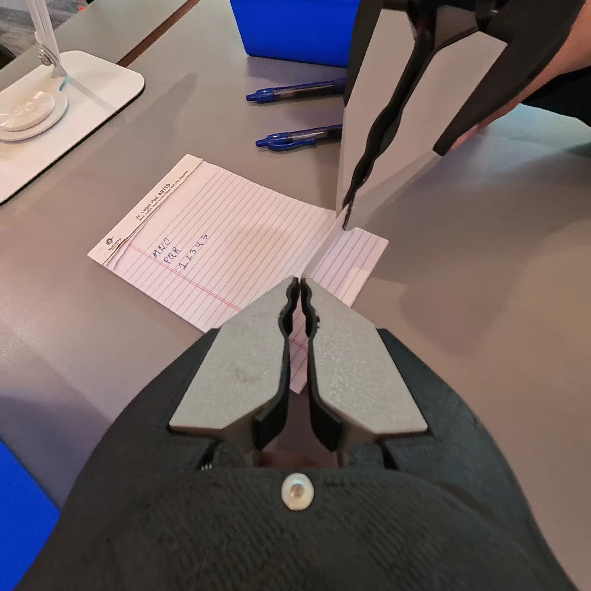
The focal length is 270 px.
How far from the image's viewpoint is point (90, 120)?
0.302 m

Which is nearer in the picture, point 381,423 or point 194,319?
point 381,423

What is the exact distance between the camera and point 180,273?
0.212 meters

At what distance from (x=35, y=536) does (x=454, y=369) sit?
24.5cm

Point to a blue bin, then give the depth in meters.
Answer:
[292,23], 0.278 meters

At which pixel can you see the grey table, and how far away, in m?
(483, 295), 0.178 m

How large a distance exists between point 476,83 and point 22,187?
37.8cm

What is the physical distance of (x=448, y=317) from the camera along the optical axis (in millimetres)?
174

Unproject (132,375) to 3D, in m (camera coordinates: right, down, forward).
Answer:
(-0.110, 0.055, 0.183)

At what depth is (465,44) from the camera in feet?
0.377

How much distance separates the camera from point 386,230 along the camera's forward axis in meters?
0.207

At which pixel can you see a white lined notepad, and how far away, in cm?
(222,232), 22.3 cm

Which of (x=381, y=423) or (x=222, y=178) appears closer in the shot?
(x=381, y=423)

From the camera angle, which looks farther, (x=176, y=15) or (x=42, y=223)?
(x=176, y=15)

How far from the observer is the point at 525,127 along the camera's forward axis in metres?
0.233

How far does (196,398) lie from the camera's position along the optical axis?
7.1cm

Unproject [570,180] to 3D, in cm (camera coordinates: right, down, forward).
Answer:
(21.2, -8.7, 20.6)

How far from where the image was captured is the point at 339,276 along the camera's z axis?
0.195 metres

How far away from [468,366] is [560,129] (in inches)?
8.98

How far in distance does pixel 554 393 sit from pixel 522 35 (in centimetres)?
17.3
